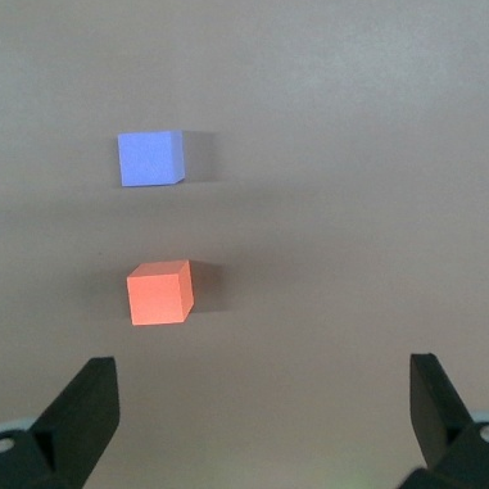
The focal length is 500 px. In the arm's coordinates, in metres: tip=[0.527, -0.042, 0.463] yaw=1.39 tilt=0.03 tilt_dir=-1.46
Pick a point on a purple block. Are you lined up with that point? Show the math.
Purple block: pixel (152, 157)
Spot straight below the gripper: (294, 185)
Error right in the picture ≈ -0.158 m
Error up in the picture ≈ 0.040 m
Picture right, in the arm's axes = (cos(yaw), sin(yaw)) = (cos(1.39), sin(1.39)) = (0.180, 0.984)
Picture up, in the arm's axes = (-sin(yaw), cos(yaw)) = (-0.984, 0.180)
Move = error right · picture right + error up · picture up = -0.158 · (0.180, 0.984) + 0.040 · (-0.984, 0.180) = (-0.068, -0.148) m
Goal = tip + move = (0.527, -0.042) + (-0.068, -0.148) = (0.459, -0.190) m
Distance to move = √((-0.068)² + (-0.148)²) = 0.163 m
Lined up (within 0.02 m)? 0.163 ≥ 0.02, so no
